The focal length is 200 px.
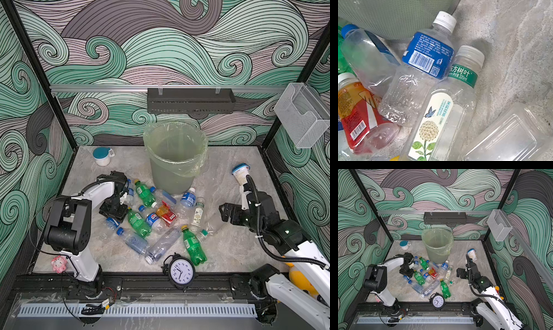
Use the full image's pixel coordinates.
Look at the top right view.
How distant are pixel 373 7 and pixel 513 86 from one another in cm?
21.4

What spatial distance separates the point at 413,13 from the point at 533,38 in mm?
180

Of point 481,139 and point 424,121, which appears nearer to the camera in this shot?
point 481,139

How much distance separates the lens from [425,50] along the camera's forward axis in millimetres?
278

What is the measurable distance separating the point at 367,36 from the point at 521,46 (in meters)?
0.25

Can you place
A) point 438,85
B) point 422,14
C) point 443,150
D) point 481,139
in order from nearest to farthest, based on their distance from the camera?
point 481,139 < point 443,150 < point 438,85 < point 422,14

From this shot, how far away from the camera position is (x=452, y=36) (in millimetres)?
336

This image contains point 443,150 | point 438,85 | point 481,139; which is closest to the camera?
point 481,139

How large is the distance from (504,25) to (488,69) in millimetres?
69

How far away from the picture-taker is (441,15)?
0.30 m

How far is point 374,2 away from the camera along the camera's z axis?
0.28m

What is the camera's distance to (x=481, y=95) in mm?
289

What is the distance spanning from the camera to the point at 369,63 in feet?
1.09

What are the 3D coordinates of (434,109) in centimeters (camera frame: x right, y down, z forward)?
(-1.0, 3.3, 25.2)

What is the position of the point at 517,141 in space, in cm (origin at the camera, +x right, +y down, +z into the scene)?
(7.4, 5.8, 19.3)

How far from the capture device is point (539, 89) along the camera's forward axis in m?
0.25

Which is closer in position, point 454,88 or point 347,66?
point 454,88

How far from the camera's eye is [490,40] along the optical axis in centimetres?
30.0

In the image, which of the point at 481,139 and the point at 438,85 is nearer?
the point at 481,139

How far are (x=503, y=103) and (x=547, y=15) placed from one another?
138mm

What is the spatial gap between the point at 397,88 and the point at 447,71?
0.228 ft

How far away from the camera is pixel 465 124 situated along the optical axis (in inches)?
10.45

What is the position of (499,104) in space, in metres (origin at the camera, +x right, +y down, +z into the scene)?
(0.079, 0.033, 0.272)
